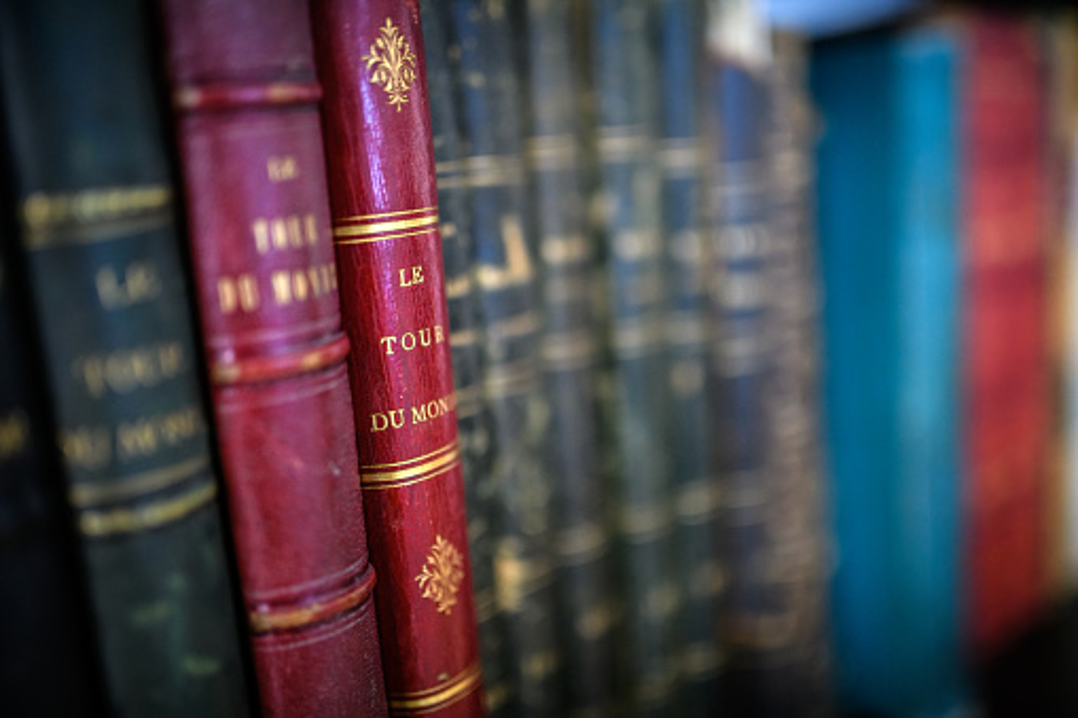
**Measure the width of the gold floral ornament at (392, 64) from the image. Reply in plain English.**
The real width of the gold floral ornament at (392, 64) is roughly 0.7 inches.

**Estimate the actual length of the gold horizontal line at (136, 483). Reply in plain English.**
The estimate for the length of the gold horizontal line at (136, 483) is 1.7 inches.

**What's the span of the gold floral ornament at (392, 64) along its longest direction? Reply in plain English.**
Physically, the gold floral ornament at (392, 64) is about 1.3 inches in length.

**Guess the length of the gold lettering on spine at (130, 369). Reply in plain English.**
The longest side of the gold lettering on spine at (130, 369) is approximately 1.3 inches.

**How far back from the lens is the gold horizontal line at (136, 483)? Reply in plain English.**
The scene depth at the gold horizontal line at (136, 483) is 11.0 inches.

